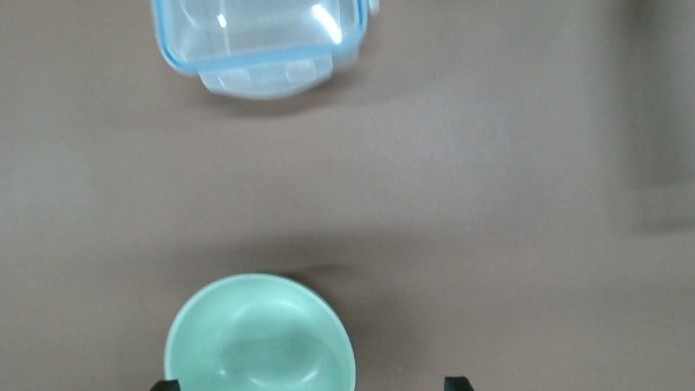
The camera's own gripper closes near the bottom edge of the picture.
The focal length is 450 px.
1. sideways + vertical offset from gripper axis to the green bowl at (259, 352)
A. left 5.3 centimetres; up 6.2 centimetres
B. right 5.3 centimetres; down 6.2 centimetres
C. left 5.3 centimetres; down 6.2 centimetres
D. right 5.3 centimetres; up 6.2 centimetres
C
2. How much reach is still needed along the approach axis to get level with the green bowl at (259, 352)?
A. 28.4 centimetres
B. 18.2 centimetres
B
